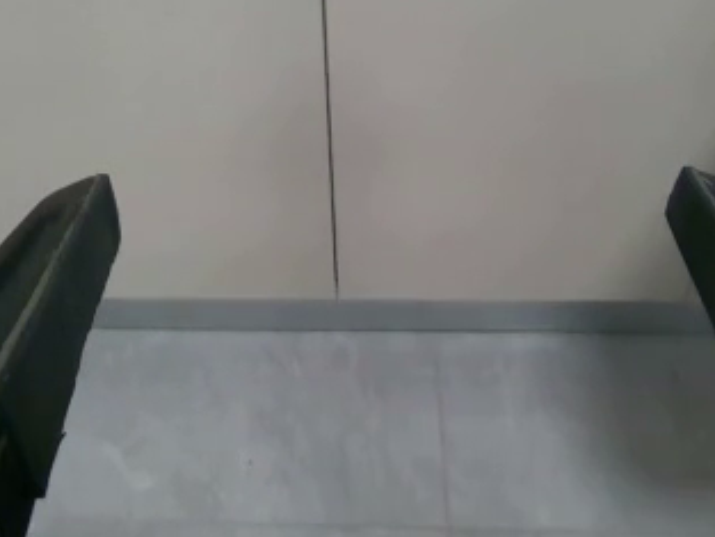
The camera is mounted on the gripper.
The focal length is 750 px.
camera range to the cabinet doors seen at (x=298, y=39) (inches)	26.2
the spot at (x=186, y=44) depth from viewpoint (inches)	26.3
depth reading for the spot at (x=366, y=519) (inches)	32.4
range to the spot at (x=339, y=199) (inches)	31.5
range to the spot at (x=277, y=227) (inches)	32.5
